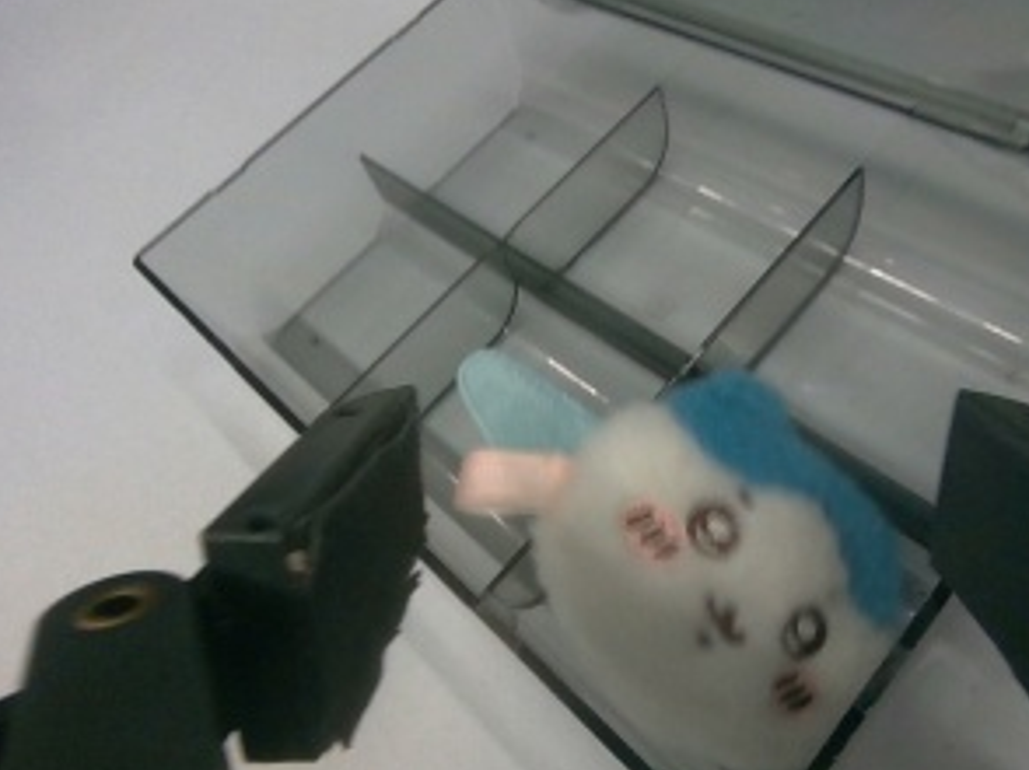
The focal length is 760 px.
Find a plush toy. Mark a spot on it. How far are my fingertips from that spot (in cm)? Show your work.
Where the fingertips would meet: at (664, 442), depth ≈ 11.2 cm
Plush toy: at (715, 547), depth ≈ 11.6 cm
Ahead = object depth - fingertip depth = 11.6 - 11.2 = 0.4 cm
Right of the fingertips ≈ 0.8 cm
Down from the fingertips ≈ 1.6 cm
Distance = √(ahead² + right² + down²) = √(0.4² + 0.8² + 1.6²) = 1.8 cm
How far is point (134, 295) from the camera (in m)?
0.243
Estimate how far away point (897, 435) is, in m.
0.159
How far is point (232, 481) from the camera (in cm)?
19.7
